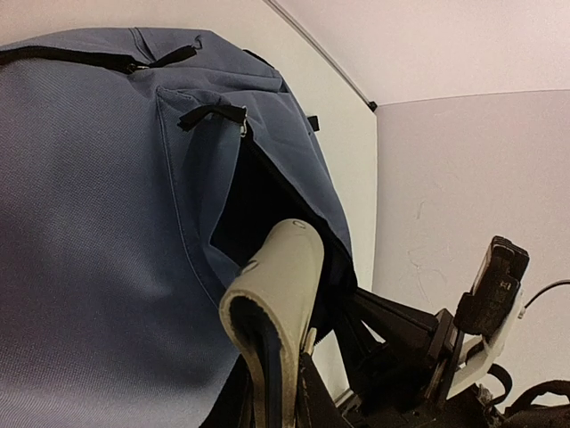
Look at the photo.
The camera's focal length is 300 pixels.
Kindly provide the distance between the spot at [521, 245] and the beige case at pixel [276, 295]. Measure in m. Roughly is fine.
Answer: Somewhere around 0.74 m.
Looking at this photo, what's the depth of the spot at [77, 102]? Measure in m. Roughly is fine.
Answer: Looks like 0.13 m.
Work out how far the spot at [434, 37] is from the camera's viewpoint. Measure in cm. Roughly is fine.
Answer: Depth: 48 cm.
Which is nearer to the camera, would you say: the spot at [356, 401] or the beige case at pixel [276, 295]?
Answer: The beige case at pixel [276, 295], it seems.
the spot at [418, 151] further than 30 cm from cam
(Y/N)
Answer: Y
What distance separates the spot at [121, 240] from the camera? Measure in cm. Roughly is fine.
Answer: The camera is 15 cm from the spot at [121, 240].
